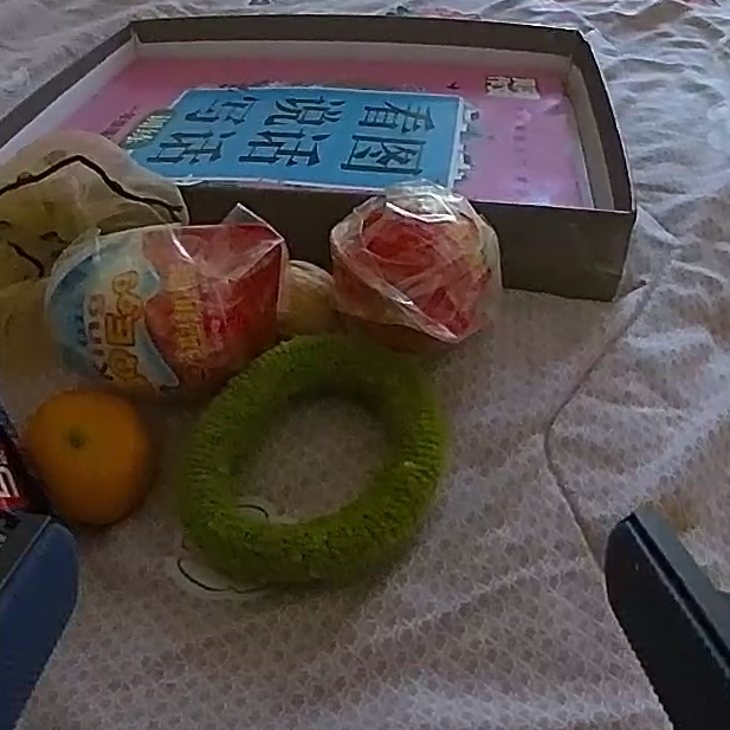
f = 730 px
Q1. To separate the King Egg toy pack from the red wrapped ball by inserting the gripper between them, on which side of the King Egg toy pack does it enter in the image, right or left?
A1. Right

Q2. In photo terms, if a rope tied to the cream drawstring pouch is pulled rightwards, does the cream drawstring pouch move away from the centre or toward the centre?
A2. Toward the centre

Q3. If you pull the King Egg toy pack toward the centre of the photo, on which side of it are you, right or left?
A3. Right

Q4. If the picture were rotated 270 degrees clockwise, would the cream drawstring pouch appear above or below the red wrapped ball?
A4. Below

